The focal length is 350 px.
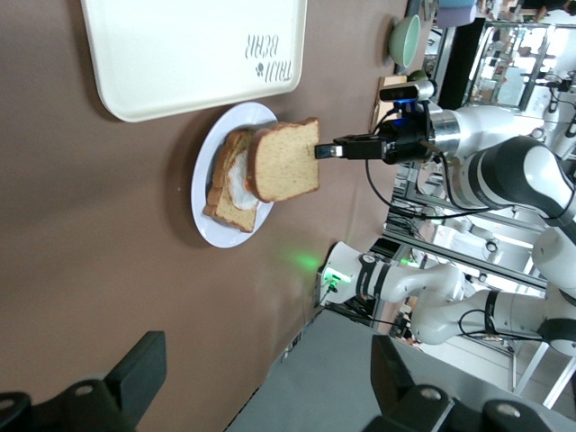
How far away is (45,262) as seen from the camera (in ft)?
1.092

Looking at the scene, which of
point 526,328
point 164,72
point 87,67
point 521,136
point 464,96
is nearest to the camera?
point 87,67

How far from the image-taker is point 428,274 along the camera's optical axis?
1.003 meters

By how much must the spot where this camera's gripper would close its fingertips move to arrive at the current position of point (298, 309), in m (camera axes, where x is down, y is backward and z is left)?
(0.191, -0.827, -0.032)

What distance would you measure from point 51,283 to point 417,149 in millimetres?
512

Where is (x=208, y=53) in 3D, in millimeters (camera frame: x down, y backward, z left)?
(-206, -429, 102)

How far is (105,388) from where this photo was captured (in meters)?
0.106

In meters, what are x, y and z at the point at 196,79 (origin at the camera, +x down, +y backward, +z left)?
(-0.172, -0.426, 0.115)

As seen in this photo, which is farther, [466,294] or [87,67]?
[466,294]

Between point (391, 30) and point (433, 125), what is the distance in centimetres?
58.4

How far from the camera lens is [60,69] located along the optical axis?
297 millimetres

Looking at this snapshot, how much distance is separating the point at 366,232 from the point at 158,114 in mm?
1145

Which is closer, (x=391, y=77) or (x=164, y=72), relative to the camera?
(x=164, y=72)

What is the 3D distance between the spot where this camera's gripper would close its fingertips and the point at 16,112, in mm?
282

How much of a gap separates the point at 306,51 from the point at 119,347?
1.839ft

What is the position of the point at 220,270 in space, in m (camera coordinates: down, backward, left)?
(0.086, -0.594, 0.120)

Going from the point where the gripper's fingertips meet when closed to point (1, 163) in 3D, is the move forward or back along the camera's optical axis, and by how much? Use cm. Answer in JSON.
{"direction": "forward", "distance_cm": 11.6}

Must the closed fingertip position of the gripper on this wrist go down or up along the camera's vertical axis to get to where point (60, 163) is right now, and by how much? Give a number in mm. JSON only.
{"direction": "up", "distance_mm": 114}

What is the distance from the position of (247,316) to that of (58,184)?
0.488 meters

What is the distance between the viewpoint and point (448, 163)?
567 mm

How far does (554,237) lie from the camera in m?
0.586

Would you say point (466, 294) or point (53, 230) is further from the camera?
point (466, 294)

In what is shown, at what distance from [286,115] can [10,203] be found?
44.7 centimetres

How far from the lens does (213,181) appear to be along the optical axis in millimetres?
475

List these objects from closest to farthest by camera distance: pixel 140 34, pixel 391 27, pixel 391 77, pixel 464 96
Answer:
pixel 140 34 < pixel 391 27 < pixel 391 77 < pixel 464 96

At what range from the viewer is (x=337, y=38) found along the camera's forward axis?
71.5 centimetres

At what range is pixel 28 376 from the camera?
35.1 centimetres
